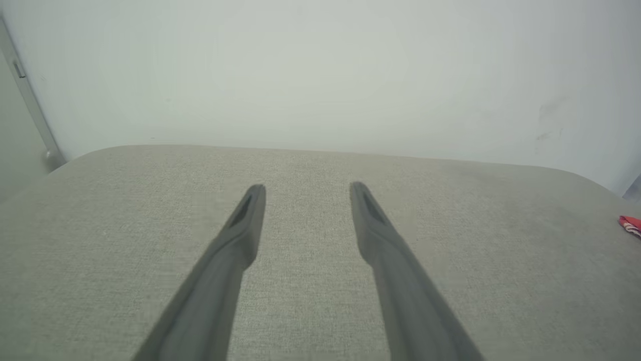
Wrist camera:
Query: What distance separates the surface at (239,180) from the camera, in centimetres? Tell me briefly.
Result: Seen from the camera, the surface at (239,180) lies at a depth of 37.5 cm.
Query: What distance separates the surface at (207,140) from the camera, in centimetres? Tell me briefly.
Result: Seen from the camera, the surface at (207,140) lies at a depth of 68.5 cm.
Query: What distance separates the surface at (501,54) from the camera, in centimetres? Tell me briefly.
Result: Seen from the camera, the surface at (501,54) lies at a depth of 61.2 cm.
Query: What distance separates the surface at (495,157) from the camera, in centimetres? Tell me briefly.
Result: Seen from the camera, the surface at (495,157) lies at a depth of 76.2 cm.
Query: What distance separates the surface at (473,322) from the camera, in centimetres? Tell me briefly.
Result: Seen from the camera, the surface at (473,322) lies at a depth of 21.6 cm.
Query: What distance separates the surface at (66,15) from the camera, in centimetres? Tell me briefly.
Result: Seen from the camera, the surface at (66,15) lies at a depth of 51.5 cm.
